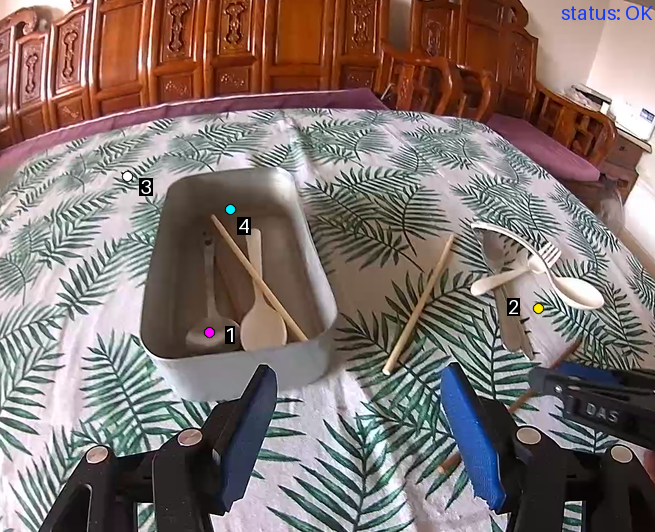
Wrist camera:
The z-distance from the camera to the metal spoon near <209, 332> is 23.7 cm.
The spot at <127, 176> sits 41.3 cm from the camera.
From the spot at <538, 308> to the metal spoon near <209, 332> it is 29.8 cm.
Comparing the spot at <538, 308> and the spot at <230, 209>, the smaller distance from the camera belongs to the spot at <538, 308>.
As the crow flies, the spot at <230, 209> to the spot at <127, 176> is 21.5 cm.
